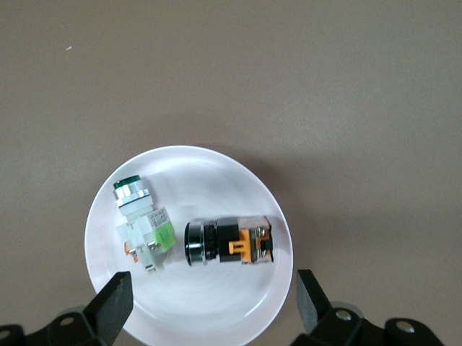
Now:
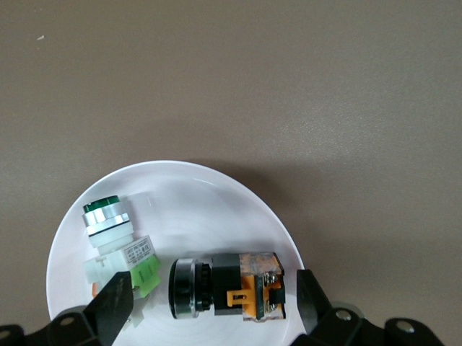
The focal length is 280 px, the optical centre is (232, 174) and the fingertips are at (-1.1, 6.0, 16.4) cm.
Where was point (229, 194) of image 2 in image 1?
[229, 172]
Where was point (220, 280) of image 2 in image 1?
[223, 234]
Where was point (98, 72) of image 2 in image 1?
[118, 75]
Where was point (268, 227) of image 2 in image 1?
[260, 196]
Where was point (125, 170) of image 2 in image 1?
[144, 154]
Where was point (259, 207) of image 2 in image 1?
[253, 181]
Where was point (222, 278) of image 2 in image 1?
[224, 233]
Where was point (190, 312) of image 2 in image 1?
[202, 260]
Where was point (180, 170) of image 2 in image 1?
[189, 153]
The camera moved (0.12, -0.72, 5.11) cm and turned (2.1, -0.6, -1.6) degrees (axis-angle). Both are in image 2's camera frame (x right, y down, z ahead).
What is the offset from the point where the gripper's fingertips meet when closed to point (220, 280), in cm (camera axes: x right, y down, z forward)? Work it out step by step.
Match in image 1: (223, 234)
Lens distortion: small
Corrected for the turn = (223, 234) rotated by (-2.1, 0.6, 1.6) degrees = (224, 245)
Shift in y = 245 - 280 = -35 px
Pixels from centre = 245 - 174 = 71 px
Depth = (focal length * move down - pixels from centre * move ahead) / shift = (280 * (-0.72) - 71 * 5.11) / (-35) = (-201.6 - 362.81) / (-35) = -564.41 / (-35) = 16.1 cm
Right of the camera = (x - centre x) * depth / focal length = (220 - 232) * 16.1 / 280 = -0.7 cm
Down from the camera = (y - centre y) * depth / focal length = (280 - 174) * 16.1 / 280 = 6.1 cm
From the fingertips = (right, down, depth) - fingertips = (-0.7, 6.1, 16.1) - (-1.1, 6.0, 16.4) = (0.4, 0.1, -0.3) cm
Between the fingers? yes
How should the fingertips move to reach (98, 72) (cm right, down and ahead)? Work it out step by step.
Match in image 1: (118, 75)
Lens distortion: small
Corrected for the turn = (118, 75) rotated by (-2.1, 0.6, 1.6) degrees = (125, 84)
Shift in x = 125 - 98 = 27 px
Pixels from centre = 125 - 232 = -107 px
Depth = (focal length * move right - pixels from centre * move ahead) / shift = (280 * 0.12 - (-107) * 5.11) / 27 = (33.6 - (-546.77)) / 27 = 580.37 / 27 = 21.5 cm
Right of the camera = (x - centre x) * depth / focal length = (98 - 232) * 21.5 / 280 = -10.3 cm
Down from the camera = (y - centre y) * depth / focal length = (72 - 174) * 21.5 / 280 = -7.8 cm
From the fingertips = (right, down, depth) - fingertips = (-10.3, -7.8, 21.5) - (-1.1, 6.0, 16.4) = (-9.2, -13.8, 5.1) cm
Between the fingers? no
